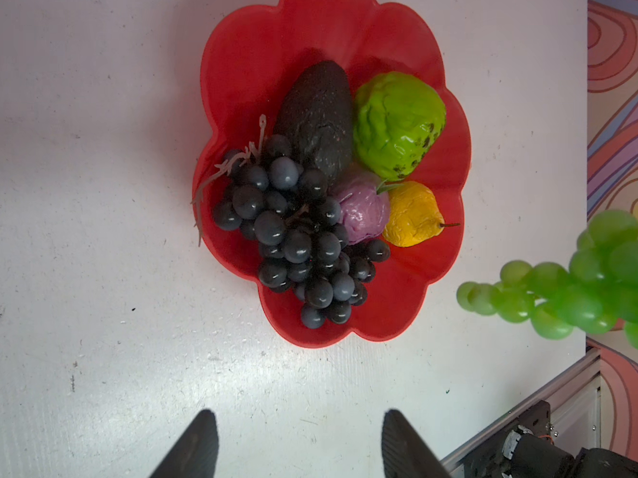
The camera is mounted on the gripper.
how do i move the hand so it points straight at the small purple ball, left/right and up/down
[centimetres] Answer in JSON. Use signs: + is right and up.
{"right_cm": 5.1, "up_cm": 0.5}
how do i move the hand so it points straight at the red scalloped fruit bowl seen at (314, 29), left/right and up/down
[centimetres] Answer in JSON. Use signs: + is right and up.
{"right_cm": 1.5, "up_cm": 11.5}
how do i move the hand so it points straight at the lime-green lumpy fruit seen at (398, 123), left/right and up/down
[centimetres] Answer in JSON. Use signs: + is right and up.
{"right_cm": 7.5, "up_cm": 5.7}
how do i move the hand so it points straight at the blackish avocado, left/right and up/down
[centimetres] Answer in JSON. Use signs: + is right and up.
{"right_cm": 1.5, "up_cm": 6.3}
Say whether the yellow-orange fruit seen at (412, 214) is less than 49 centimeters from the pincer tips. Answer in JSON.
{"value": true}
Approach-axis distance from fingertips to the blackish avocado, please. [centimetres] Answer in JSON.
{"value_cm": 16.5}
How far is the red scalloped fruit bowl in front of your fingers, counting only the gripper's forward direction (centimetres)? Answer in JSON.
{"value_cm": 21.8}
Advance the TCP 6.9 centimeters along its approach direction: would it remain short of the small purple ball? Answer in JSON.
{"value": true}
